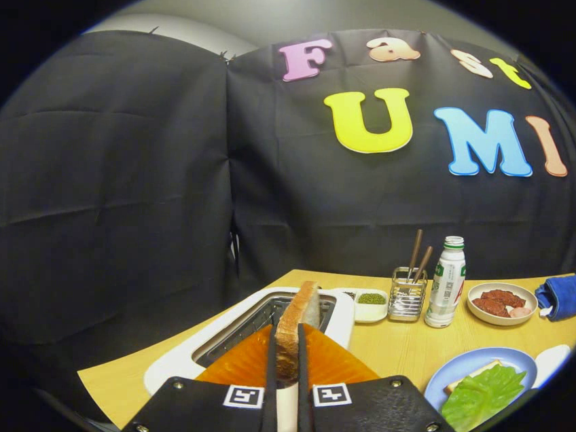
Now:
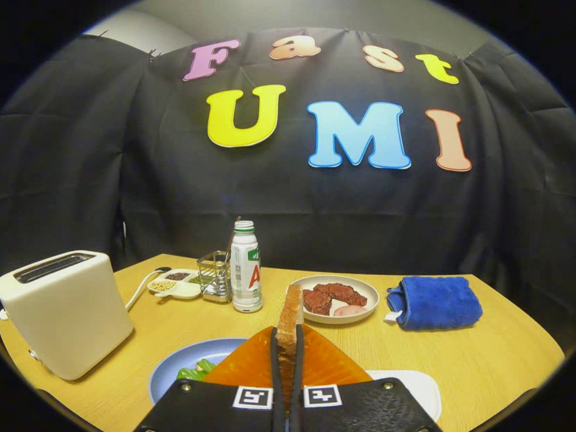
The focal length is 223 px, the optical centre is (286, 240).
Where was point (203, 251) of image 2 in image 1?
[345, 265]
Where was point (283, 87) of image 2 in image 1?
[406, 91]
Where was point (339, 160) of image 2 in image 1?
[477, 168]
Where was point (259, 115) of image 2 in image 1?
[391, 120]
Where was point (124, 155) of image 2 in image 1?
[232, 162]
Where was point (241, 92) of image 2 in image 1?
[362, 94]
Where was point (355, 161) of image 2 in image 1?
[490, 169]
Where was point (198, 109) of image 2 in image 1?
[316, 111]
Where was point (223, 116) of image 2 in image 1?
[351, 120]
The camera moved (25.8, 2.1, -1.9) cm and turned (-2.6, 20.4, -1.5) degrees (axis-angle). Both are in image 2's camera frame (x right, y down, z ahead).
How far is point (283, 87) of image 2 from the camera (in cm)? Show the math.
Match in image 1: (406, 91)
Lens distortion: too large to triangulate
Depth by eye ≈ 69.9 cm
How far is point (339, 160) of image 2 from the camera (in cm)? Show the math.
Match in image 1: (477, 168)
Lens distortion: too large to triangulate
Depth by eye ≈ 71.7 cm
